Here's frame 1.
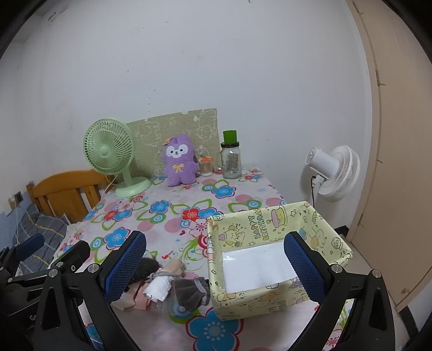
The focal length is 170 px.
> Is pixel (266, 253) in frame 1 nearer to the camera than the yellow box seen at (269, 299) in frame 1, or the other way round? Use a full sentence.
Between the yellow box seen at (269, 299) in frame 1 and pixel (266, 253) in frame 1, the one that comes first in depth is the yellow box seen at (269, 299) in frame 1.
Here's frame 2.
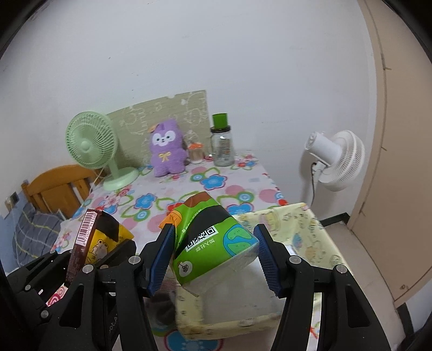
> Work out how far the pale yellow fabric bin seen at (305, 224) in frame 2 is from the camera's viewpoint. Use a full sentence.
The distance from the camera to the pale yellow fabric bin seen at (305, 224) in frame 2 is 8.9 inches.
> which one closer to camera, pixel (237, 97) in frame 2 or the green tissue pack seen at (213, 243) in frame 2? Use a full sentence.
In the comparison between pixel (237, 97) in frame 2 and the green tissue pack seen at (213, 243) in frame 2, the closer to the camera is the green tissue pack seen at (213, 243) in frame 2.
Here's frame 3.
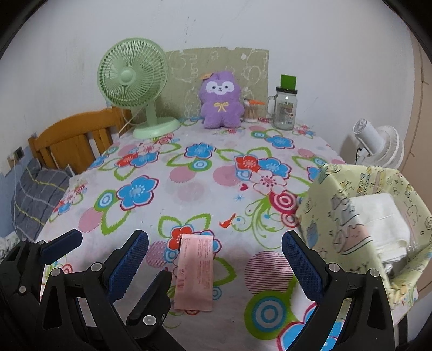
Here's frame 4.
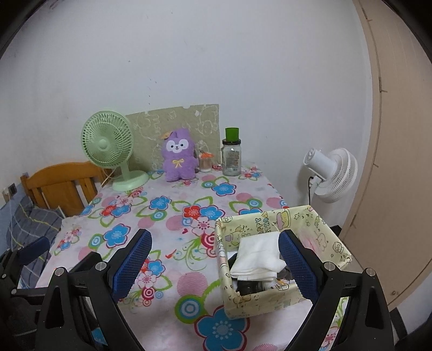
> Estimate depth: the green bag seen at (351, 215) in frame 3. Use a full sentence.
The depth at the green bag seen at (351, 215) in frame 3 is 3.9 inches.
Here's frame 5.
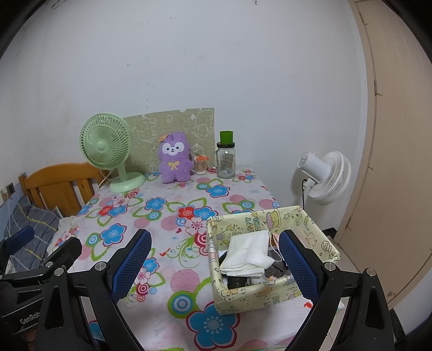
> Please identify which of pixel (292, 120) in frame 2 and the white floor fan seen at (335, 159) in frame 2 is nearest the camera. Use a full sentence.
Weighing pixel (292, 120) in frame 2 against the white floor fan seen at (335, 159) in frame 2 for camera distance, the nearer is the white floor fan seen at (335, 159) in frame 2.
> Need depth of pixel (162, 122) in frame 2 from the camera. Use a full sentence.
Measured from the camera, pixel (162, 122) in frame 2 is 24.5 inches away.
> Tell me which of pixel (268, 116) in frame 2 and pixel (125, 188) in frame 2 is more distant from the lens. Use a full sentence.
Comparing how far pixel (268, 116) in frame 2 and pixel (125, 188) in frame 2 are from the camera, the farther is pixel (268, 116) in frame 2.
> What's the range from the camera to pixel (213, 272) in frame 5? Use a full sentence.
In camera coordinates, pixel (213, 272) in frame 5 has a depth of 7.6 inches.
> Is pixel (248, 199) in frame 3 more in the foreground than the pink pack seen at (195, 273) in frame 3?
no
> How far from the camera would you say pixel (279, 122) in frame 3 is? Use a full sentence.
The estimated depth of pixel (279, 122) in frame 3 from the camera is 19.1 inches.
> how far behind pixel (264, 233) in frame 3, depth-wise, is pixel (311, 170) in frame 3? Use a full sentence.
Depth-wise, pixel (311, 170) in frame 3 exceeds pixel (264, 233) in frame 3 by 4.2 inches.
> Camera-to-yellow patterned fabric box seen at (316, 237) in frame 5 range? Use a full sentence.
The distance from the camera to the yellow patterned fabric box seen at (316, 237) in frame 5 is 9.7 inches.
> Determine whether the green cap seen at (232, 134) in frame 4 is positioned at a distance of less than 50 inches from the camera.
yes
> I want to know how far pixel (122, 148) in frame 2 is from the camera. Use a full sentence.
From the lens, pixel (122, 148) in frame 2 is about 26.5 inches away.
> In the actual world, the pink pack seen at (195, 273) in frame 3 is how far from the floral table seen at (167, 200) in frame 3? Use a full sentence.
Measured in 3D, the distance from the pink pack seen at (195, 273) in frame 3 to the floral table seen at (167, 200) in frame 3 is 5.4 inches.
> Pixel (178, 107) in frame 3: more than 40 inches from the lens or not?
no
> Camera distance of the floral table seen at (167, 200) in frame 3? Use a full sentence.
The range from the camera to the floral table seen at (167, 200) in frame 3 is 10.4 inches.
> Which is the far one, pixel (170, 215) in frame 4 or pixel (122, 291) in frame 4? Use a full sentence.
Depth comparison of pixel (170, 215) in frame 4 and pixel (122, 291) in frame 4: the farther is pixel (170, 215) in frame 4.
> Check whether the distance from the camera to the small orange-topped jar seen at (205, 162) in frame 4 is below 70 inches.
yes
